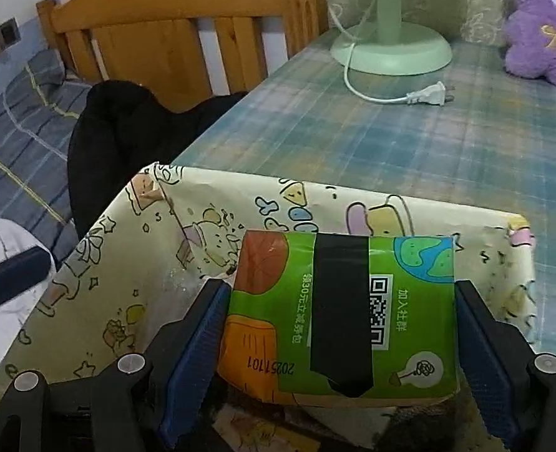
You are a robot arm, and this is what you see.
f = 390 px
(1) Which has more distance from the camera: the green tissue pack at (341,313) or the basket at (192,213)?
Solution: The basket.
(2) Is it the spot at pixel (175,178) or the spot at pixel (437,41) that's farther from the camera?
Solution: The spot at pixel (437,41).
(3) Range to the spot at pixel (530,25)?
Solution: 358 mm.
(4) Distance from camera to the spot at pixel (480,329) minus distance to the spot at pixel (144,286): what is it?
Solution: -115 mm.
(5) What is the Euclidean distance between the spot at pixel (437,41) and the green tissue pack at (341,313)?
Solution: 489 mm.
